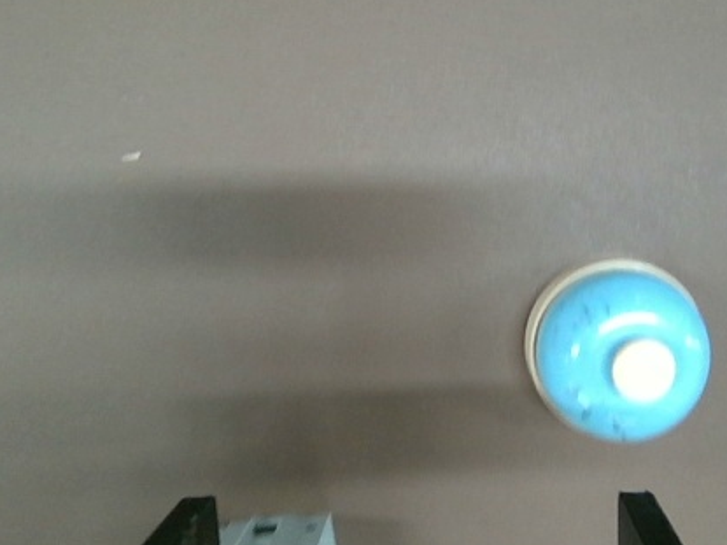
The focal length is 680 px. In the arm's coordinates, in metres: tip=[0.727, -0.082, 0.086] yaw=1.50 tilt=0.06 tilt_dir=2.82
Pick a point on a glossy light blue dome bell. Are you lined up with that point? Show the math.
Glossy light blue dome bell: at (617, 333)
Going straight down, the gripper lands at: (429, 402)
Error right in the picture: about 0.062 m
Error up in the picture: about 0.031 m
Picture right, in the arm's axes = (cos(yaw), sin(yaw)) = (cos(1.50), sin(1.50)) = (0.071, 0.997)
Picture up, in the arm's axes = (-sin(yaw), cos(yaw)) = (-0.997, 0.071)
Move = error right * picture right + error up * picture up = 0.062 * (0.071, 0.997) + 0.031 * (-0.997, 0.071) = (-0.027, 0.064) m
New position = tip + move = (0.727, -0.082) + (-0.027, 0.064) = (0.700, -0.018) m
Length of the move = sqrt((-0.027)^2 + 0.064^2) = 0.069 m
Lined up (within 0.02 m)? 0.069 >= 0.02, so no
